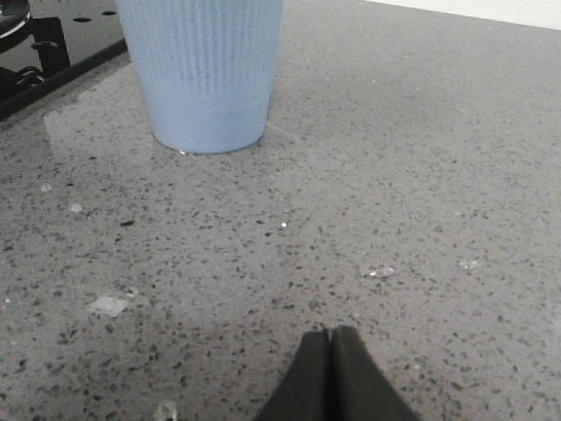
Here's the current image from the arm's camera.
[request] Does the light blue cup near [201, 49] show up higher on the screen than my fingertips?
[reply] yes
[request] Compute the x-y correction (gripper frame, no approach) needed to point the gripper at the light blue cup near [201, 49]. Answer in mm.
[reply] left 52 / up 67
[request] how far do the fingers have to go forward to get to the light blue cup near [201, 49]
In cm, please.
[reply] 11.8
